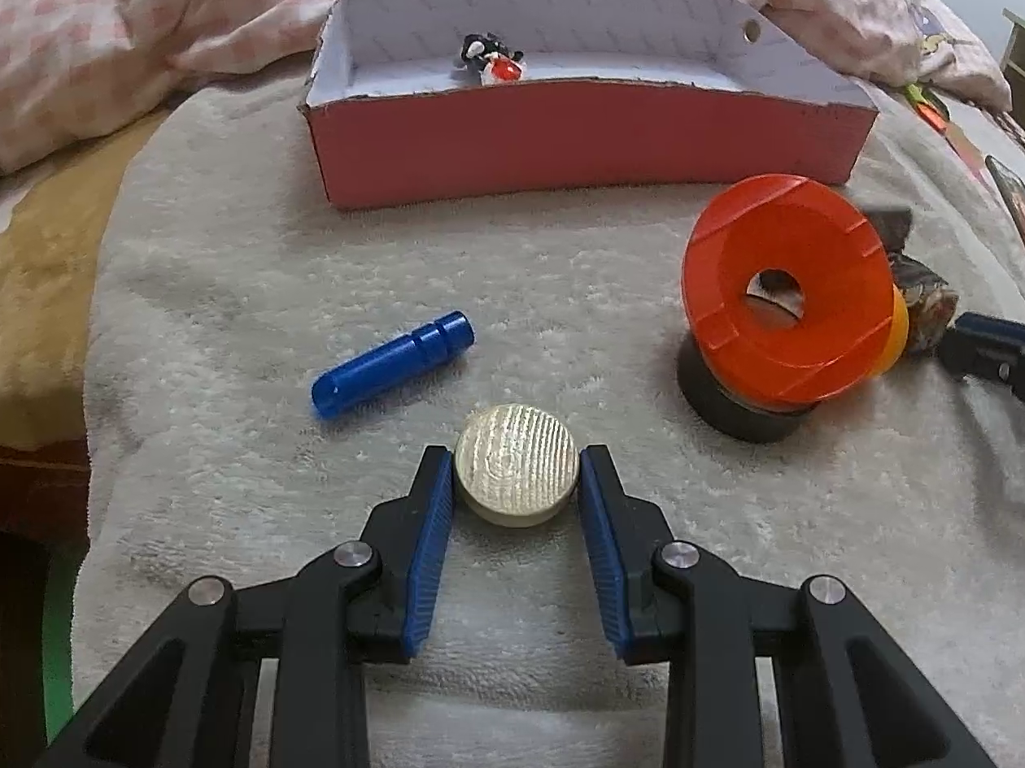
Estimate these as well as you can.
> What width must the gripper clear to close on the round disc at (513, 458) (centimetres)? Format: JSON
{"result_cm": 3.0}
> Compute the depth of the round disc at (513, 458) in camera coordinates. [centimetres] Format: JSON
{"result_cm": 11.8}
